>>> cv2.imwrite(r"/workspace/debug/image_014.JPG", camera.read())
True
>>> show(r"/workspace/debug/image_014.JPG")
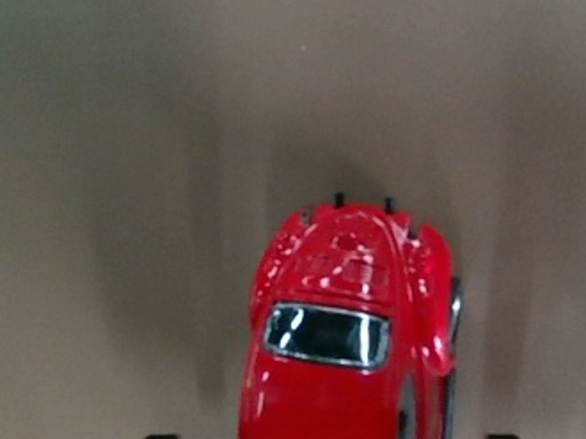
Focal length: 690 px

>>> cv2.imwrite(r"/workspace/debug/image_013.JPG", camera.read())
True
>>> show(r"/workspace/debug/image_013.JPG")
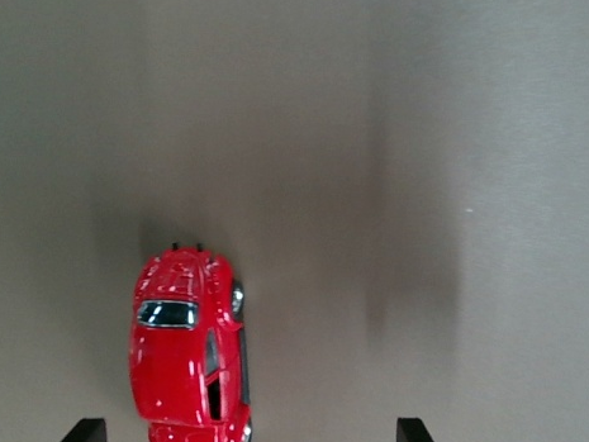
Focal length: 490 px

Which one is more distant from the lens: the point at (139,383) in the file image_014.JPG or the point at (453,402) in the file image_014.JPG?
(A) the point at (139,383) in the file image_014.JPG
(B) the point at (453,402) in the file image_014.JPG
A
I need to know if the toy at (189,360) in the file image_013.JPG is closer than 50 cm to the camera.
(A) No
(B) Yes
B
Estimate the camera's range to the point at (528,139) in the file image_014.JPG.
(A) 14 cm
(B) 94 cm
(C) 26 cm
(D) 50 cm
A
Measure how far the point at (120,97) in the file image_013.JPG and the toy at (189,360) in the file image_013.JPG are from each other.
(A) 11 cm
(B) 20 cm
A
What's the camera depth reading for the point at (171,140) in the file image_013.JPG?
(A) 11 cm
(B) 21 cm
B
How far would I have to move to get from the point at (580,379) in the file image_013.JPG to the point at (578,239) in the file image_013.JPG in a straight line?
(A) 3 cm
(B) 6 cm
B
